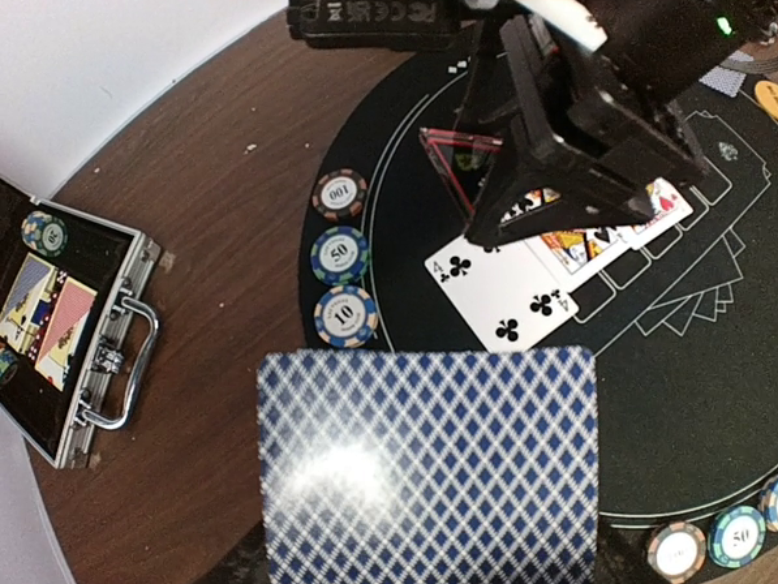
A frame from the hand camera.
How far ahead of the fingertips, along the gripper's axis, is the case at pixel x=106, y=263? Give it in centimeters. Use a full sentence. Counting only the direction the gripper points, the case at pixel x=106, y=263 is ahead of the jaw tips by 22.6 centimeters.
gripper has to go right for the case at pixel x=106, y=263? No
